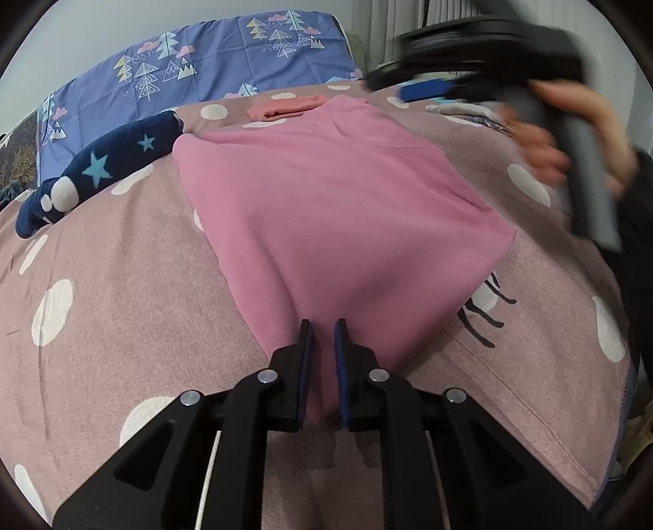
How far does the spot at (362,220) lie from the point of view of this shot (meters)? It's 0.160 m away.
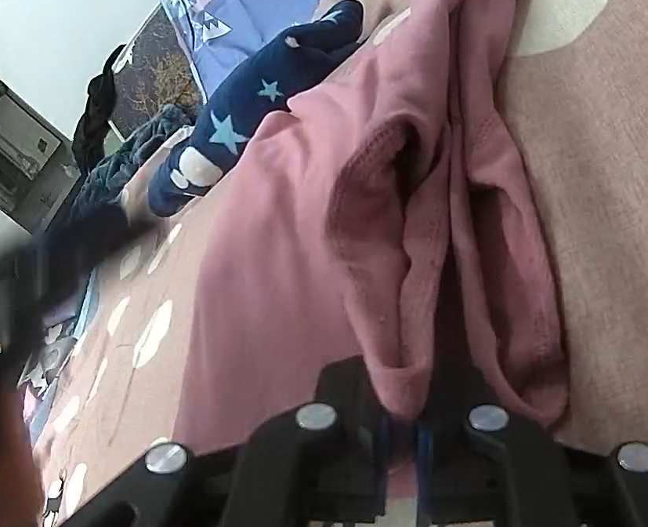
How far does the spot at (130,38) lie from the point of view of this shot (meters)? It's 1.470 m away.
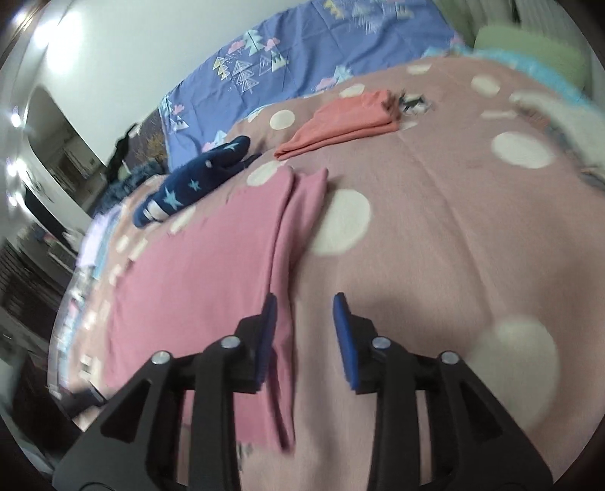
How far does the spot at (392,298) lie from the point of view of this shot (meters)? It's 0.134 m away.
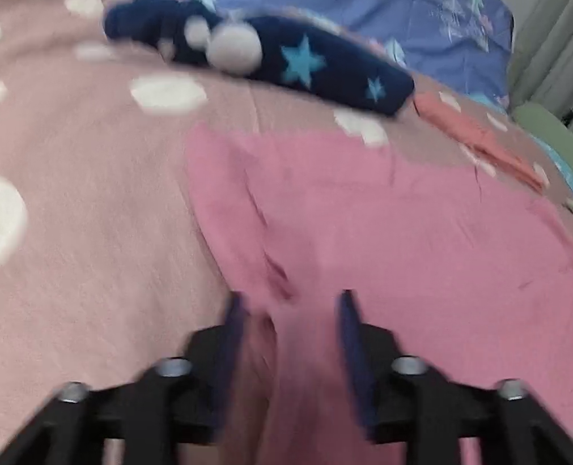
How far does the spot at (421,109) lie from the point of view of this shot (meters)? It's 0.629 m away.
